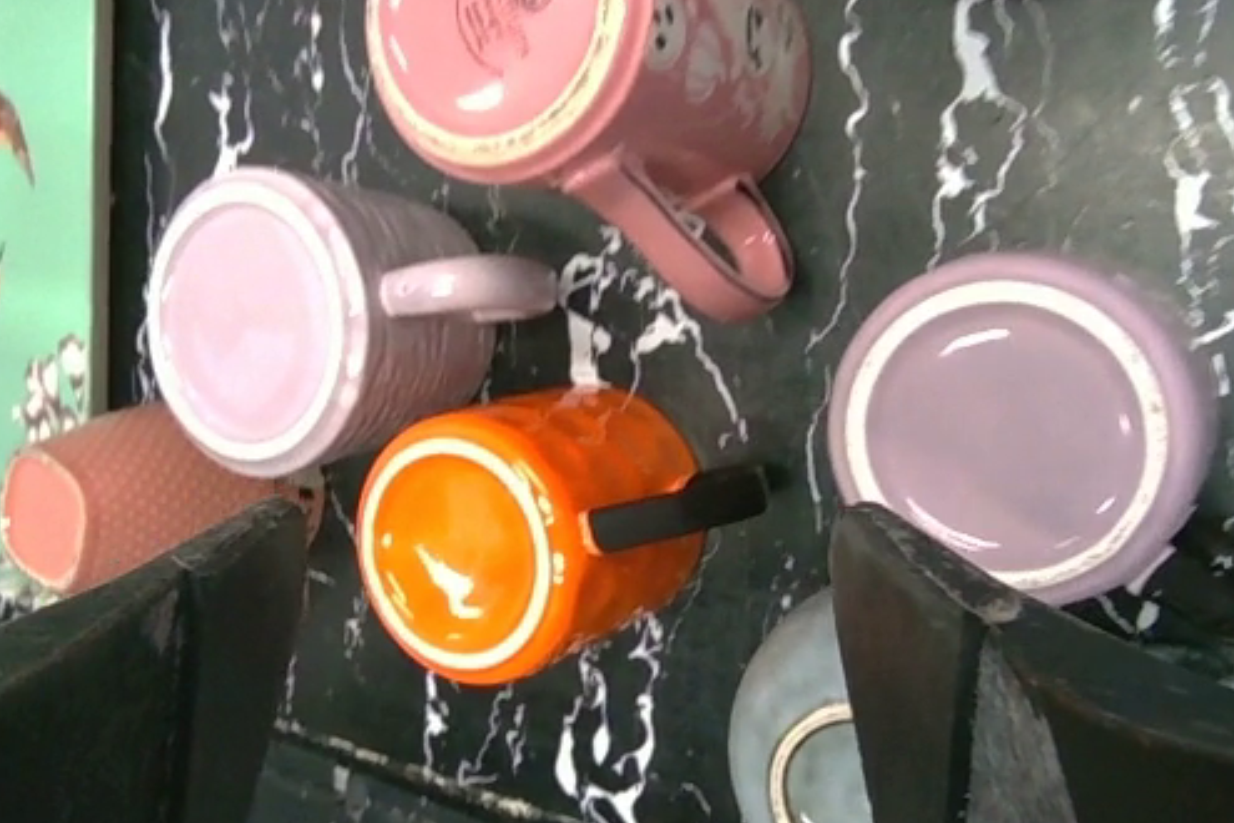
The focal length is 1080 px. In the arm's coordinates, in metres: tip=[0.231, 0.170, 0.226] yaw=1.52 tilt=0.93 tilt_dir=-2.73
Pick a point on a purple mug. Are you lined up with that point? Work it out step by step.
Purple mug: at (1020, 422)
Where the gripper would land if lowered straight down: (852, 436)
Offset right in the picture ≈ 0.038 m
Offset up in the picture ≈ 0.005 m
Picture right, in the arm's axes = (cos(yaw), sin(yaw)) = (cos(1.52), sin(1.52)) = (0.051, 0.999)
Picture up, in the arm's axes = (-sin(yaw), cos(yaw)) = (-0.999, 0.051)
Move = offset right * picture right + offset up * picture up = 0.038 * (0.051, 0.999) + 0.005 * (-0.999, 0.051) = (-0.003, 0.038) m
Goal = tip + move = (0.231, 0.170) + (-0.003, 0.038) = (0.228, 0.208) m
Length of the move = sqrt((-0.003)^2 + 0.038^2) = 0.038 m
Lined up (within 0.02 m)? 0.038 >= 0.02, so no
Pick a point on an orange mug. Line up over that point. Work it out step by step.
Orange mug: at (522, 537)
Where the gripper would land if lowered straight down: (852, 436)
Offset right in the picture ≈ -0.096 m
Offset up in the picture ≈ -0.034 m
Picture right, in the arm's axes = (cos(yaw), sin(yaw)) = (cos(1.52), sin(1.52)) = (0.051, 0.999)
Picture up, in the arm's axes = (-sin(yaw), cos(yaw)) = (-0.999, 0.051)
Move = offset right * picture right + offset up * picture up = -0.096 * (0.051, 0.999) + (-0.034) * (-0.999, 0.051) = (0.029, -0.098) m
Goal = tip + move = (0.231, 0.170) + (0.029, -0.098) = (0.260, 0.072) m
Length of the move = sqrt(0.029^2 + (-0.098)^2) = 0.102 m
Lined up to begin with (within 0.02 m)? 0.102 >= 0.02, so no
